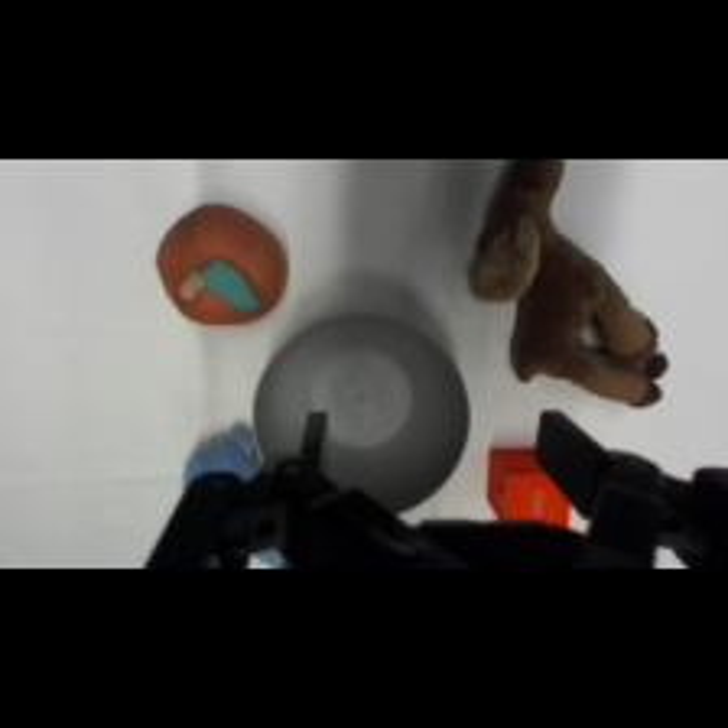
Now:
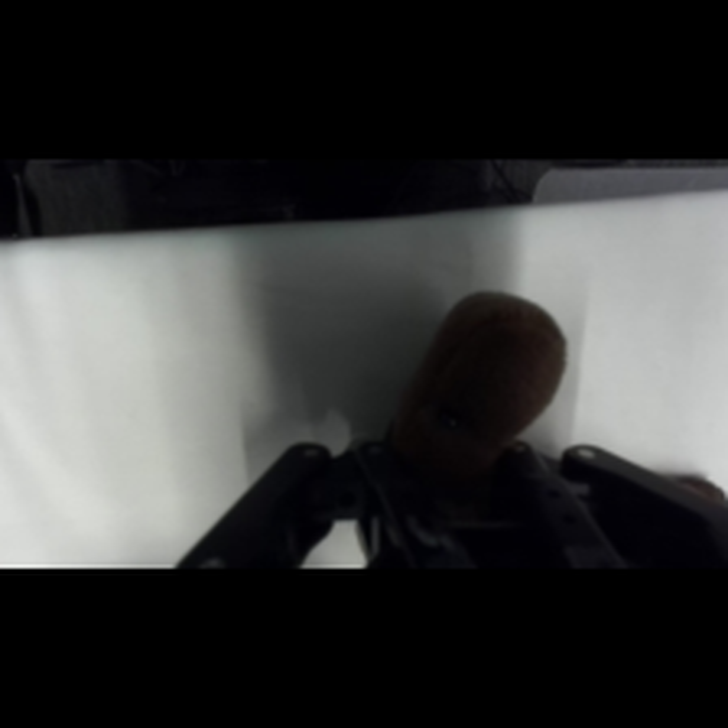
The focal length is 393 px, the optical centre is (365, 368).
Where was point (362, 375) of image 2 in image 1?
[466, 207]
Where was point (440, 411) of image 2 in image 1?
[503, 201]
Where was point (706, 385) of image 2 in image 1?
[631, 235]
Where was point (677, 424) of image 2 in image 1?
[615, 254]
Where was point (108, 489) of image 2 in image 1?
[350, 246]
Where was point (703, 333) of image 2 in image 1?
[630, 208]
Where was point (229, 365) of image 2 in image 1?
[411, 195]
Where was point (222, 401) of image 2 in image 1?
[405, 212]
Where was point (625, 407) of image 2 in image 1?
[589, 242]
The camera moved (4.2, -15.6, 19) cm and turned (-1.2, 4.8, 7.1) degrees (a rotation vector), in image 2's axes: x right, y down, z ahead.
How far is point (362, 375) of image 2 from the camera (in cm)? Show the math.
Same point in image 1: (466, 207)
Lens distortion: small
Corrected for the turn = (466, 207) rotated by (1.2, -4.8, -7.1) degrees = (412, 191)
Shift in y = 191 - 375 = -184 px
Pixels from centre = 191 - 368 = -177 px
Depth = (focal length * move down - pixels from centre * move ahead) / shift = (393 * (-15.6) - (-177) * 19) / (-184) = (-6130.8 - (-3363)) / (-184) = -2767.8 / (-184) = 15.0 cm
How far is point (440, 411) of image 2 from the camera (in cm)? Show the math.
Same point in image 1: (503, 201)
Lens distortion: small
Corrected for the turn = (503, 201) rotated by (1.2, -4.8, -7.1) degrees = (447, 182)
Shift in y = 182 - 411 = -229 px
Pixels from centre = 182 - 368 = -186 px
Depth = (focal length * move down - pixels from centre * move ahead) / shift = (393 * (-15.6) - (-186) * 19) / (-229) = (-6130.8 - (-3534)) / (-229) = -2596.8 / (-229) = 11.3 cm
